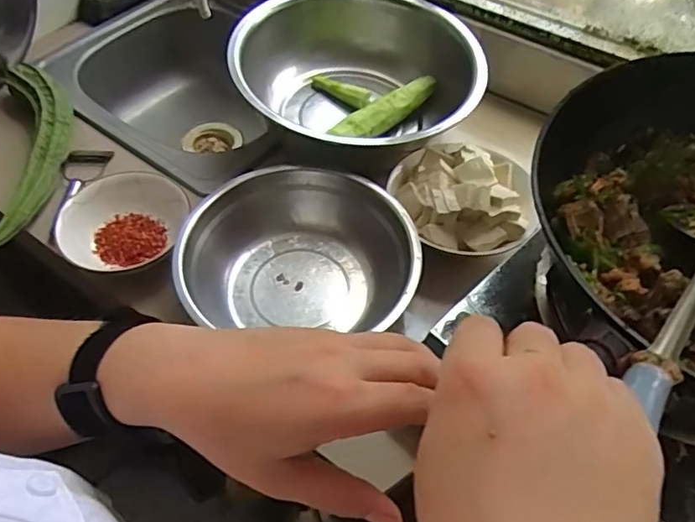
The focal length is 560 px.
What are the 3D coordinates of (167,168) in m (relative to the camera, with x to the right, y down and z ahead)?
(-0.239, -0.123, 0.727)

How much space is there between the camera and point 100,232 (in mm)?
659

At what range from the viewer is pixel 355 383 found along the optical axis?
0.789ft

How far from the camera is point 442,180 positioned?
0.64 meters

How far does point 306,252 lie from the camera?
2.204ft

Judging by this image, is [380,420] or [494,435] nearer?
[494,435]

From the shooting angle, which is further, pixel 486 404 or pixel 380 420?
pixel 380 420

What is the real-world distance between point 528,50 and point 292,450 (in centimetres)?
72.0

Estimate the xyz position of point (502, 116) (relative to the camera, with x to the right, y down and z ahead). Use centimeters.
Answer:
(22.9, -21.6, 84.1)

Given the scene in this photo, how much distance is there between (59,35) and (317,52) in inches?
16.51

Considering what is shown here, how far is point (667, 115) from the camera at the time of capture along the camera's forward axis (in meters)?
0.53

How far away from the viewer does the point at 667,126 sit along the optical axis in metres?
0.54

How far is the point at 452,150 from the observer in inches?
26.96

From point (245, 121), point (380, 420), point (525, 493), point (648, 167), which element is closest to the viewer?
point (525, 493)

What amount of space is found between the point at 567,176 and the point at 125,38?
0.76 metres

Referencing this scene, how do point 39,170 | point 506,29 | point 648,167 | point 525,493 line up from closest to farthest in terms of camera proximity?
point 525,493
point 648,167
point 39,170
point 506,29

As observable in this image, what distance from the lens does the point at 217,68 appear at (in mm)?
992

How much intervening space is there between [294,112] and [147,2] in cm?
37.2

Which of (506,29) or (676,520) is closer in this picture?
(676,520)

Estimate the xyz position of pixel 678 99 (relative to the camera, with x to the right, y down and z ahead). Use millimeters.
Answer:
(299, -146, 518)

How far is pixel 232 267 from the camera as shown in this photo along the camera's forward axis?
64.0cm

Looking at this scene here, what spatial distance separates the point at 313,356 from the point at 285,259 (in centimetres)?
43.1

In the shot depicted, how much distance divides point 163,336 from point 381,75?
0.68 metres
